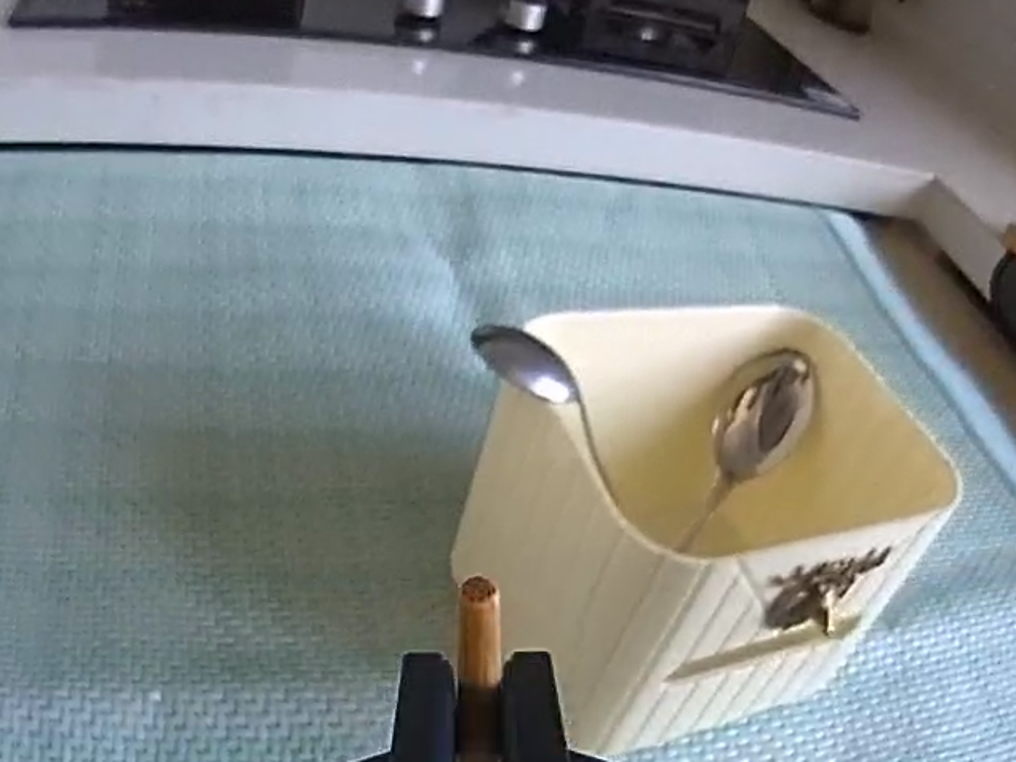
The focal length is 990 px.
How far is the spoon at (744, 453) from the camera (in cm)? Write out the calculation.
Physical size ≈ 9.1 cm
Edge pixels: (704, 528), (799, 354)
Apparent size = √((799 - 704)² + (528 - 354)²) = 198 px
Distance = focal length × physical size / apparent size = 990 × 9.1 / 198 = 45.5 cm
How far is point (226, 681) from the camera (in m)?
0.38
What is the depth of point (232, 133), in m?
0.66
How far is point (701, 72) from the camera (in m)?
0.85
